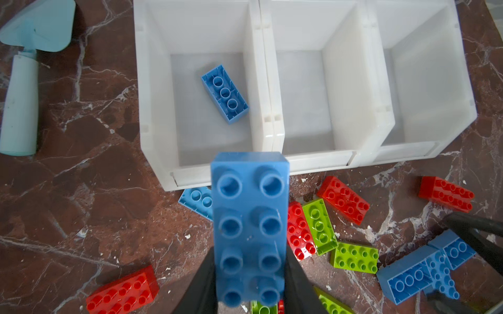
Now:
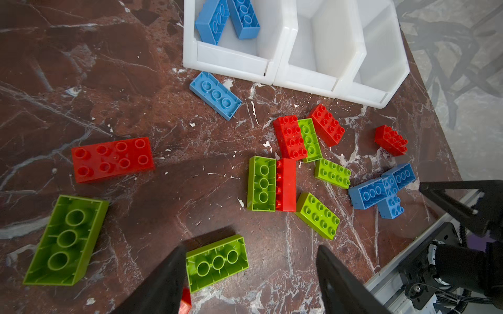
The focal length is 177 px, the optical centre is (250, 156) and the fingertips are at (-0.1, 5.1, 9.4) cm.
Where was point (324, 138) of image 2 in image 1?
[342, 214]
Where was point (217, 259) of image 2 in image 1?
out of view
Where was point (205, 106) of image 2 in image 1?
[198, 213]
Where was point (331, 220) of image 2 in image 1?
out of view
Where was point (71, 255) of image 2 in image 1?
out of view
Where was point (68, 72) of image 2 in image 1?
[75, 216]
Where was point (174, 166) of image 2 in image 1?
[175, 283]
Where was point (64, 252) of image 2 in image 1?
out of view
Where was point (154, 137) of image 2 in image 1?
[154, 259]
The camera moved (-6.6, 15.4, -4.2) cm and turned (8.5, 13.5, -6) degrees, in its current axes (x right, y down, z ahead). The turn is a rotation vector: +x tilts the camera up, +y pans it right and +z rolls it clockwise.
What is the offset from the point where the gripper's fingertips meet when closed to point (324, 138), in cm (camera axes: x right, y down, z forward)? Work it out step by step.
Same point in image 1: (342, 214)
Lens distortion: small
Without the rotation = (342, 214) rotated by (-8.5, -13.5, 6) degrees = (290, 245)
Shift in y = 245 - 138 = 107 px
Pixels from centre = 245 - 156 = 89 px
Depth = (focal length * move down - pixels from centre * move ahead) / shift = (177 * 15.4 - 89 * (-4.2)) / 107 = (2725.8 - (-373.8)) / 107 = 3099.6 / 107 = 29.0 cm
Right of the camera ~ 12.2 cm
Down from the camera ~ -2.8 cm
Offset = (right, down, depth) - fingertips = (12.2, -2.8, 29.0) - (-0.1, 5.1, 9.4) = (12.3, -7.9, 19.6) cm
Is that point where the fingertips would close? no
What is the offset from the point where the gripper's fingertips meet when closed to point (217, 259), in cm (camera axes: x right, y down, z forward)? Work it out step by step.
Same point in image 1: out of view, so can't triangulate
Depth ~ 19.3 cm
Right of the camera ~ -3.6 cm
Down from the camera ~ 10.6 cm
Offset = (right, down, depth) - fingertips = (-3.6, 10.6, 19.3) - (-0.1, 5.1, 9.4) = (-3.5, 5.5, 9.9) cm
Is that point where the fingertips would close? no
